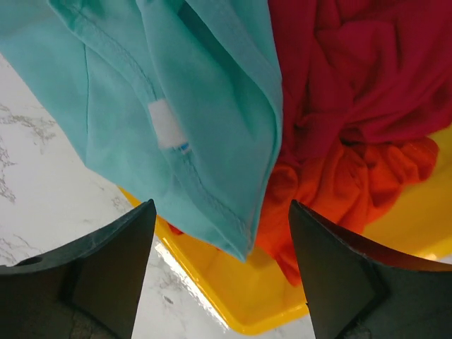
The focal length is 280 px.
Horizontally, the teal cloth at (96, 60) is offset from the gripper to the left.
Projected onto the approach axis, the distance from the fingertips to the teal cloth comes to 0.081 m.
